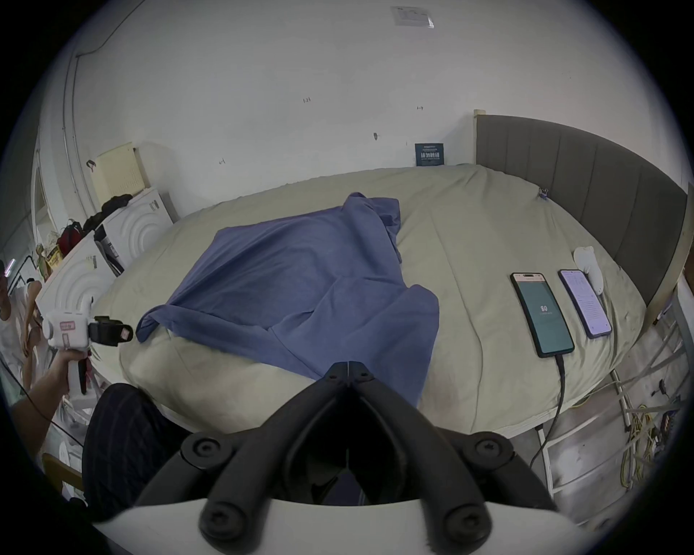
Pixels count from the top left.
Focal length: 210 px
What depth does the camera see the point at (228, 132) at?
0.931 m.
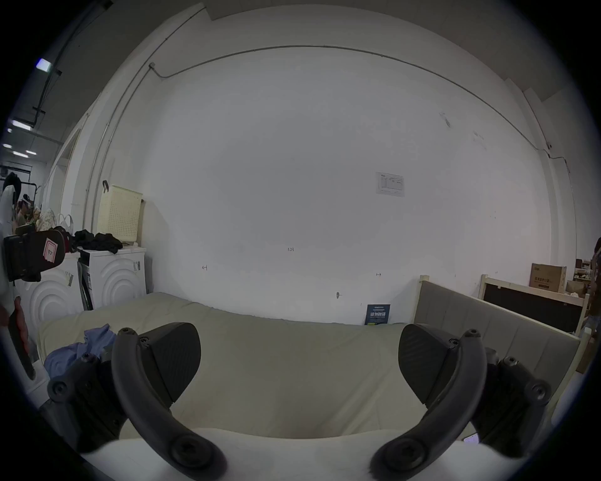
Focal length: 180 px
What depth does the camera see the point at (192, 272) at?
1.223 m.
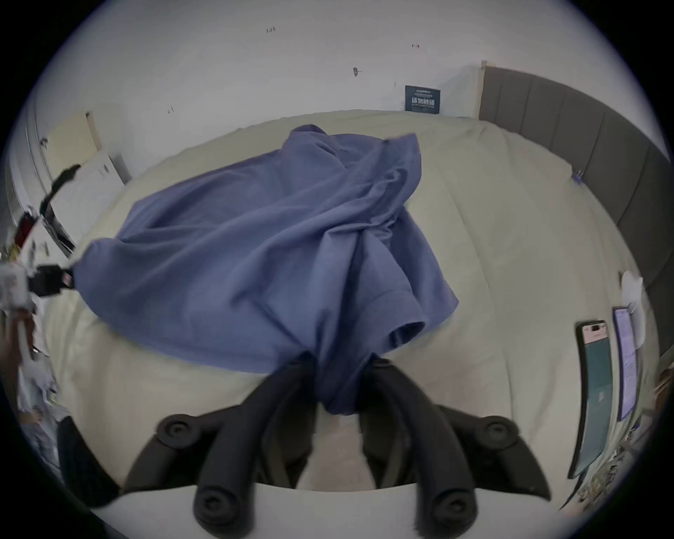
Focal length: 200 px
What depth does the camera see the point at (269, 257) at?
0.144 m.
